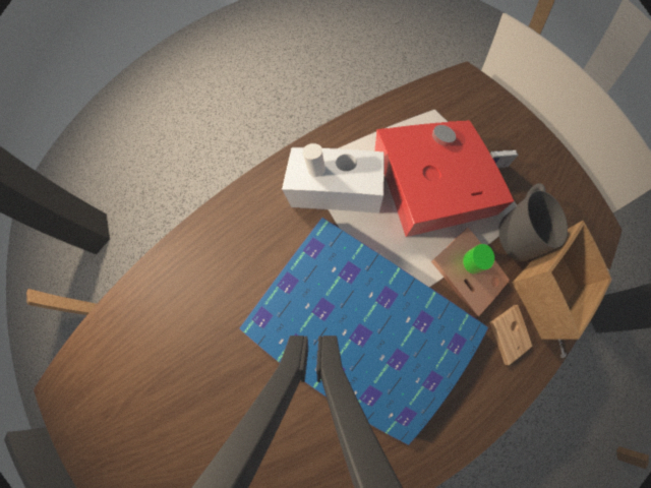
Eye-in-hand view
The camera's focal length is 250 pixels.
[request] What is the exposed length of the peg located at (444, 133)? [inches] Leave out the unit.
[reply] 0.3
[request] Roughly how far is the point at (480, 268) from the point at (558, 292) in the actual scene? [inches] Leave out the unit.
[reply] 4.2
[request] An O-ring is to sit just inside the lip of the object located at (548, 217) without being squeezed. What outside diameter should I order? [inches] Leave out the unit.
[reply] 2.9
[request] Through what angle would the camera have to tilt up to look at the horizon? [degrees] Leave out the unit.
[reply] 72
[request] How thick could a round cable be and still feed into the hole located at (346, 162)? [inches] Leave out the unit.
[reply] 1.0
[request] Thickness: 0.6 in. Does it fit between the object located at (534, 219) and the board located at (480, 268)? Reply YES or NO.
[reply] YES
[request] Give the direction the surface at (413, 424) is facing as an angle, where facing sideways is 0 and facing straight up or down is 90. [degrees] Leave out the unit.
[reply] 90
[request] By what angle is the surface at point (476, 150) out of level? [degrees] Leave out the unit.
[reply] 0
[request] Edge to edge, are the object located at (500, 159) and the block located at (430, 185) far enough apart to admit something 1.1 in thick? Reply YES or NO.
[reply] NO
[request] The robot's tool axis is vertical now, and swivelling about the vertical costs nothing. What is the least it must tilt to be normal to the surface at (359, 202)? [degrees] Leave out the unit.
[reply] 90
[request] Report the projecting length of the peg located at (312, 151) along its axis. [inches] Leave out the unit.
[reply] 1.4
